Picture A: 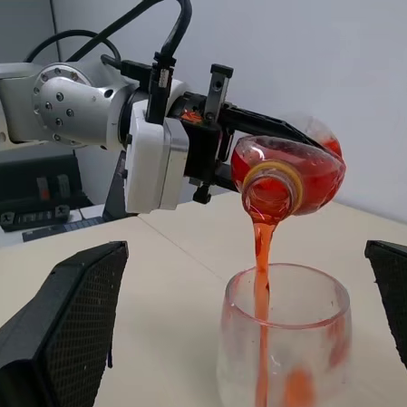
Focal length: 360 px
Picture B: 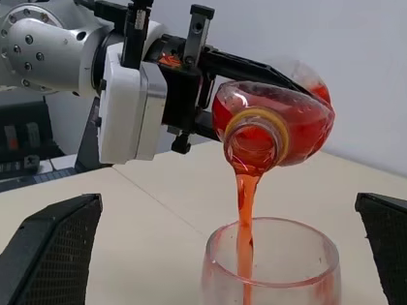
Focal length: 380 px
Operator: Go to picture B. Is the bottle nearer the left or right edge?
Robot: Right.
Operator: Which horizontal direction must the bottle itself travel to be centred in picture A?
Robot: Left.
